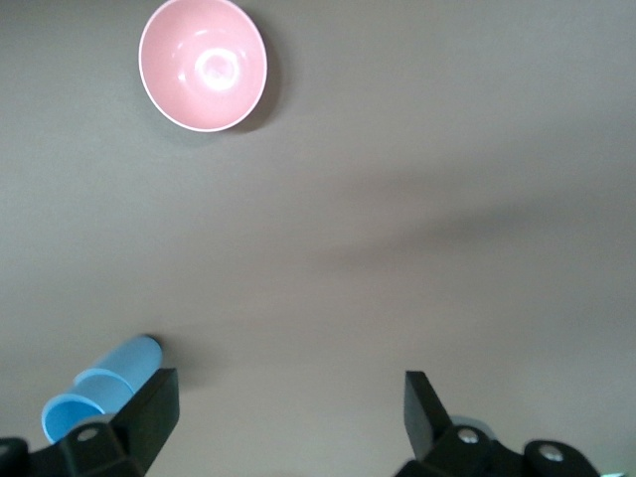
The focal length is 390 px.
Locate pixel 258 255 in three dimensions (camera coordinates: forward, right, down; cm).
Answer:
(51.2, -8.2, 2.1)

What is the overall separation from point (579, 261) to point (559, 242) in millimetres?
41

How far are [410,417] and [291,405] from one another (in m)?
0.481

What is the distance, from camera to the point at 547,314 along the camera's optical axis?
20.76 inches

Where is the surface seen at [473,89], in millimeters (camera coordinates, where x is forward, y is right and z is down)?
(451, 180, -177)

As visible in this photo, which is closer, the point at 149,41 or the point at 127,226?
the point at 149,41

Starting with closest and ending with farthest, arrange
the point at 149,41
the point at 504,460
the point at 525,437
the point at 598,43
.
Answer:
the point at 504,460, the point at 149,41, the point at 598,43, the point at 525,437

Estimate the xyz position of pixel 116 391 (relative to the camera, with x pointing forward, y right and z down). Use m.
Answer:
(0.435, -0.233, 0.173)

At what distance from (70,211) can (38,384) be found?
0.923 ft

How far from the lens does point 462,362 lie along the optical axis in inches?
21.64

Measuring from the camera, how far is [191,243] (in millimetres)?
509

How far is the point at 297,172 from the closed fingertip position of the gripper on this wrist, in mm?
349

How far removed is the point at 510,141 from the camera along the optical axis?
46.6 centimetres

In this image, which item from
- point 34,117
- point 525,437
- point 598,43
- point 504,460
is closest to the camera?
point 504,460

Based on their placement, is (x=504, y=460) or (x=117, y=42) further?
(x=117, y=42)

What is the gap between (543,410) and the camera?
1.871ft

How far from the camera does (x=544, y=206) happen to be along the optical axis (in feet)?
1.596

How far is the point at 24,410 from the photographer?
1.920 feet

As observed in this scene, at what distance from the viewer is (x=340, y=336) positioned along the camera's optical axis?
0.542 meters

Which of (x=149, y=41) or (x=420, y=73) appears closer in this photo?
(x=149, y=41)

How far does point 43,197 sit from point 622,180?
2.423 ft

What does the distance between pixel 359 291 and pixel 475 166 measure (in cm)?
21.8

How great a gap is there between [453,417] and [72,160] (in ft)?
2.103

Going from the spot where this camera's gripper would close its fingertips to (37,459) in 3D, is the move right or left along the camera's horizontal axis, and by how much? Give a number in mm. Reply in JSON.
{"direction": "left", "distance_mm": 65}

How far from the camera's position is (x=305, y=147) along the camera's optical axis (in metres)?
0.473

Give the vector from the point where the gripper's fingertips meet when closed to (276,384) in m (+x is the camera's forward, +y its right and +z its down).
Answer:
(0.401, -0.054, 0.152)

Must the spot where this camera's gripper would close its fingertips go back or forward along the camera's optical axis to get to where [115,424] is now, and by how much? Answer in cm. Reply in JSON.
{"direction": "back", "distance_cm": 5.0}
